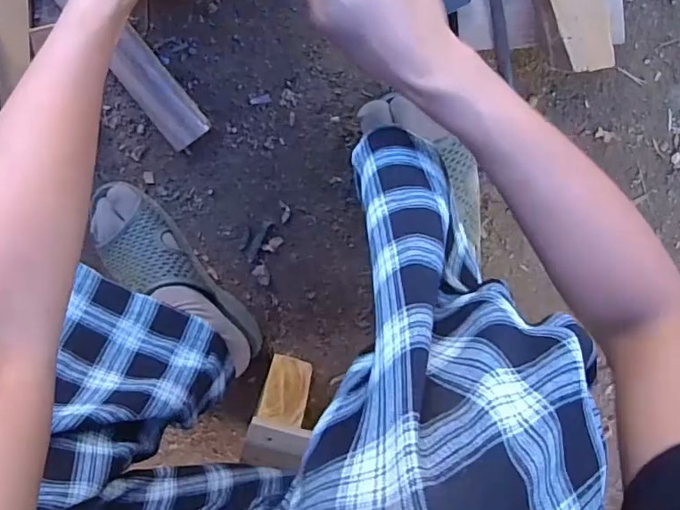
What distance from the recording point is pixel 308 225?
53.4 centimetres

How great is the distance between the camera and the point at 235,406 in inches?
26.03

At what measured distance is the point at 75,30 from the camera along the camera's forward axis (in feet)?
0.761

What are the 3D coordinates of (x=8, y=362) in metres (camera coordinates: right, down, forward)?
(-0.126, 0.045, 0.183)

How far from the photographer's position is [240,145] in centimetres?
49.9

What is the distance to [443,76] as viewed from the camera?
302 mm

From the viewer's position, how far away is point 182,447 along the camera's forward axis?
2.326 ft

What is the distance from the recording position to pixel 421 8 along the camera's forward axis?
31.4 centimetres

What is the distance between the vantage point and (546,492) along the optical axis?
0.143 metres

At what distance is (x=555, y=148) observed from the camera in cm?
29.9

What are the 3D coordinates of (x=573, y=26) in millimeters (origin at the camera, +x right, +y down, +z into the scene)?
(174, -154, 343)
